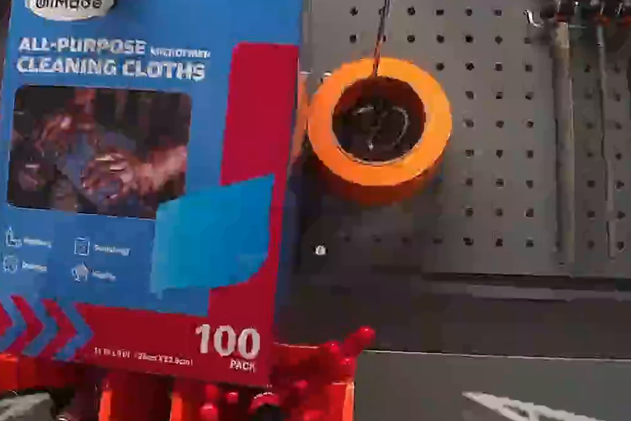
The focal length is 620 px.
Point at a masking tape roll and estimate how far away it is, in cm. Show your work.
Location: (384, 182)
Opposite edges: (354, 61), (409, 196)
Span in pixels = √((409 - 354)² + (196 - 61)²) = 146 px
Actual span ≈ 12.0 cm
Distance from the camera = focal length × actual span / span in pixels = 620 × 12.0 / 146 = 51.0 cm
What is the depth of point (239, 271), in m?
0.351
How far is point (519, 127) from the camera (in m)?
0.518
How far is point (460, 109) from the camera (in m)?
0.527
